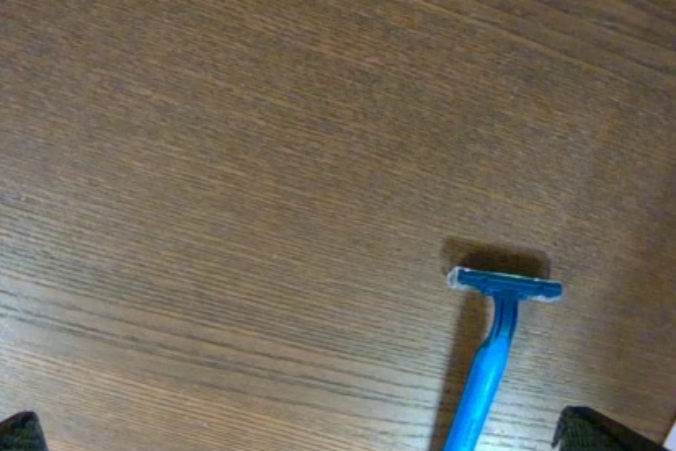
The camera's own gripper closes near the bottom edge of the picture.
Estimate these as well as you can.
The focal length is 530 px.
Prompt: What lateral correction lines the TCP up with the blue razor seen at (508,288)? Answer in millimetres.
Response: right 78 millimetres

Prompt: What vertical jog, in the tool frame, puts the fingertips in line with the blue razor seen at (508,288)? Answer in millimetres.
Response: down 30 millimetres

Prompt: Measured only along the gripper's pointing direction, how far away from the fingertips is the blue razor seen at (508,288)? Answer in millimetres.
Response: 107 millimetres

